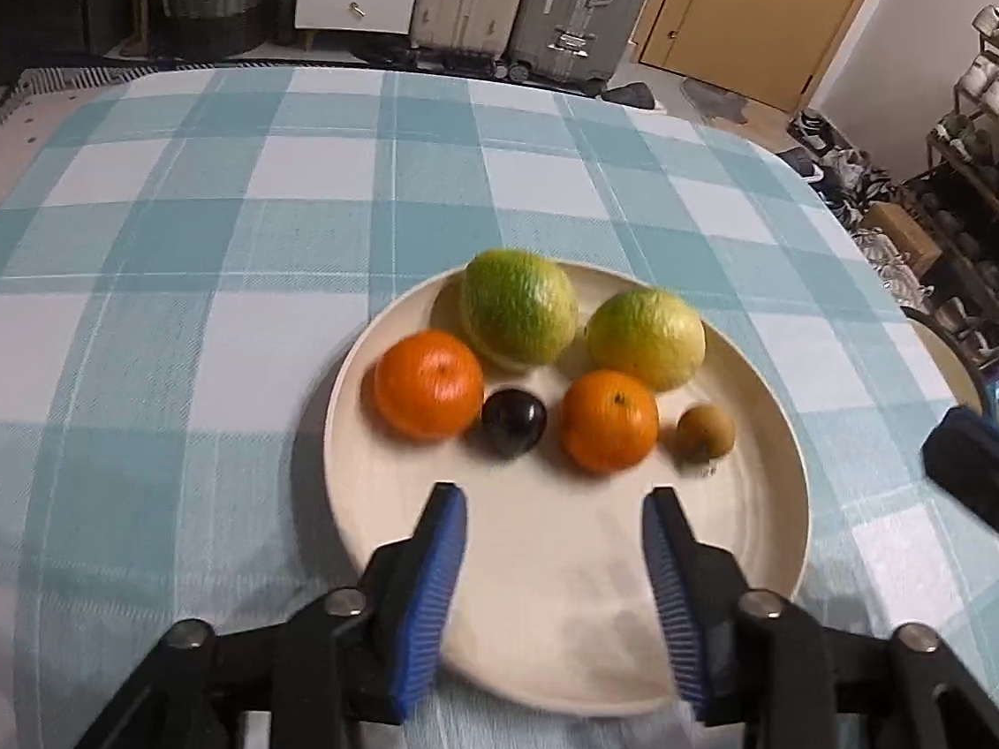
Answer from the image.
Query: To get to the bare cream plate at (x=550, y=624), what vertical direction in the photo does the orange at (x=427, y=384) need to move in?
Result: down
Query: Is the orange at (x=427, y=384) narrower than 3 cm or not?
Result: no
